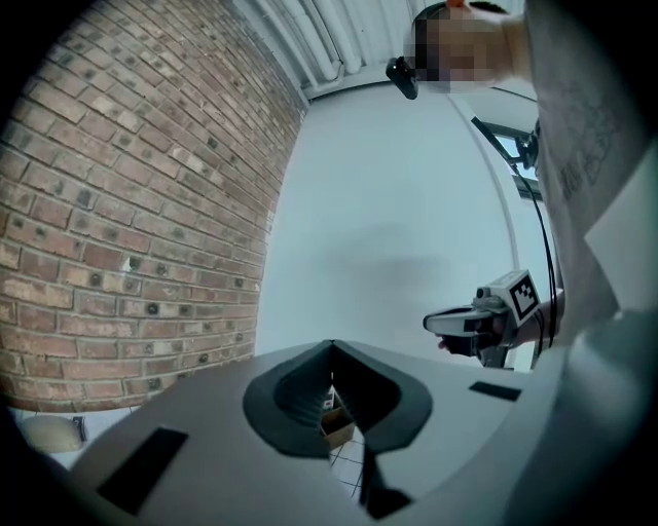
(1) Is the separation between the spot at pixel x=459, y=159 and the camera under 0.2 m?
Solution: No.
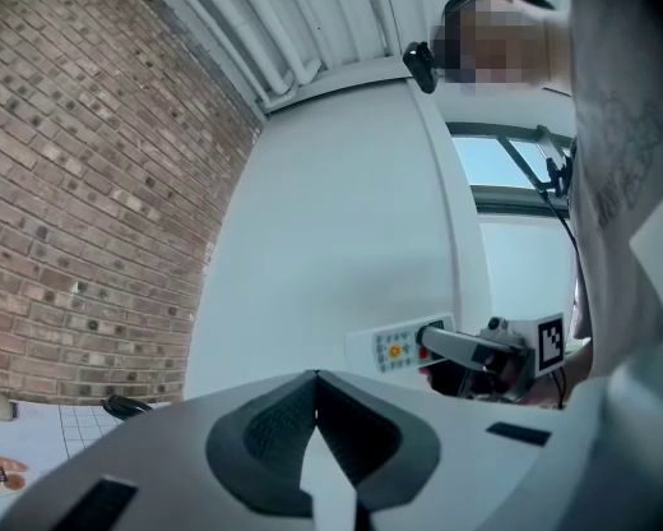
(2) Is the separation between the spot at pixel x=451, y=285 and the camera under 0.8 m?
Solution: Yes.
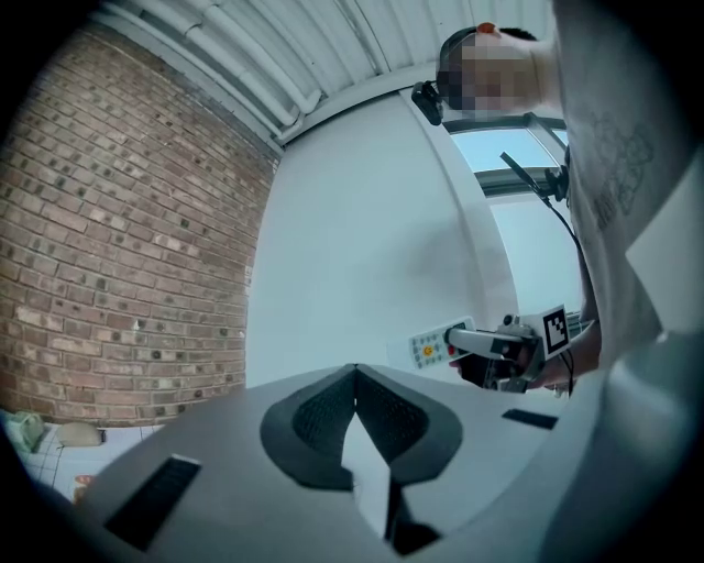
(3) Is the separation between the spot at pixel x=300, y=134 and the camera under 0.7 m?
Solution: No.
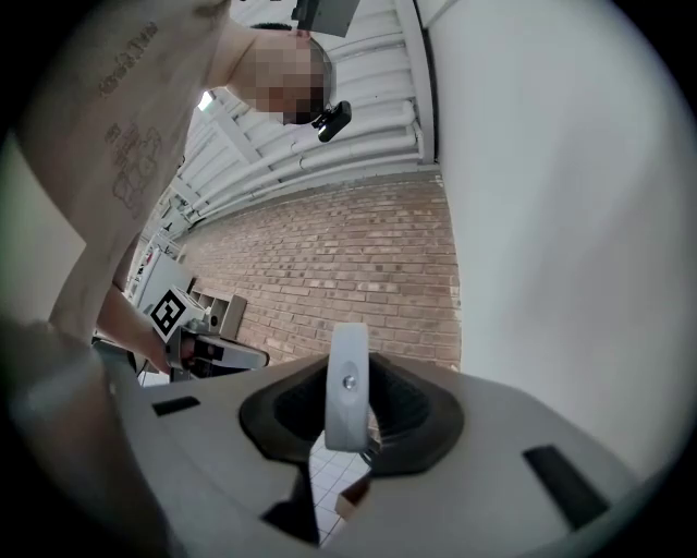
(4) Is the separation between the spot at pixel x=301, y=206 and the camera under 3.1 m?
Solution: Yes.
